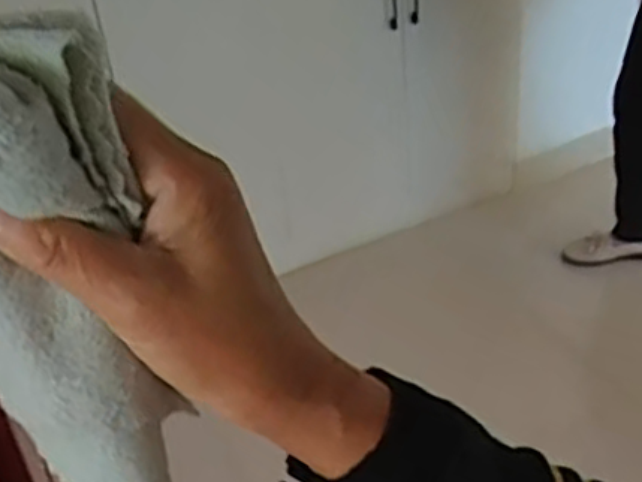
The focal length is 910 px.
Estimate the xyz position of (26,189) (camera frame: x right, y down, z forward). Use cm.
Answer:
(-8.2, -1.4, 25.2)

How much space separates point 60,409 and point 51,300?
35 mm

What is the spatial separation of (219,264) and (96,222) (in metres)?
0.04

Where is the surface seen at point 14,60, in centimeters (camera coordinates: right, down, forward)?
(-8.5, -5.0, 25.0)

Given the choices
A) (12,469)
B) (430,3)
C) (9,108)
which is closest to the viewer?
(9,108)

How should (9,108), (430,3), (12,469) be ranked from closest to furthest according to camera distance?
(9,108) < (12,469) < (430,3)

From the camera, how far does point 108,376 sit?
0.29 meters

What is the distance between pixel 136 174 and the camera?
0.28 meters

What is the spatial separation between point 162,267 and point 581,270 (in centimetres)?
236.8

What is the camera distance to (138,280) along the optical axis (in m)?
0.28

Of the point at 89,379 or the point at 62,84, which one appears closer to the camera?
the point at 62,84

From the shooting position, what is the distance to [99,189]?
27.5 cm

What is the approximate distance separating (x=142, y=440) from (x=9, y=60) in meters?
0.13

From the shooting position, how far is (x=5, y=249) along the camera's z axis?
0.928 feet

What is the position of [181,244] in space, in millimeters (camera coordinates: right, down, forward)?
(-44, 1, 286)

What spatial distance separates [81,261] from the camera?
0.28 metres

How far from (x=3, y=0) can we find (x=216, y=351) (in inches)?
64.10

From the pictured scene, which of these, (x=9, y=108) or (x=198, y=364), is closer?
(x=9, y=108)

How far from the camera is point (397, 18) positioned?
8.459ft

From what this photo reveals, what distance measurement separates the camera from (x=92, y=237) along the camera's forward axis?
0.28 metres

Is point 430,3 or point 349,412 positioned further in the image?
point 430,3

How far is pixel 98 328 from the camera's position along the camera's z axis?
28.9 centimetres

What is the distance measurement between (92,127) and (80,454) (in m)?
0.11
